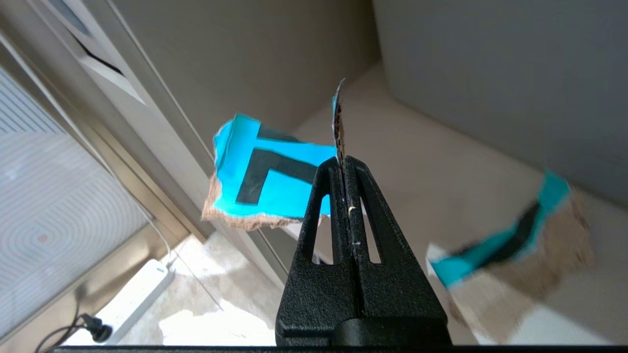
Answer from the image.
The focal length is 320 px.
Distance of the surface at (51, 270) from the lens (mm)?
Roughly 785 millimetres.

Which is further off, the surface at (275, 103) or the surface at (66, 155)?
The surface at (66, 155).

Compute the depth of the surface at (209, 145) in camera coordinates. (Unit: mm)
Roughly 349 millimetres.

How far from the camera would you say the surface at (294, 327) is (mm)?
Roughly 68 millimetres.

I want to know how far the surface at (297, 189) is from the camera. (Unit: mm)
Roughly 182 millimetres.

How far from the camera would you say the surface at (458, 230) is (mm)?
Roughly 270 millimetres.

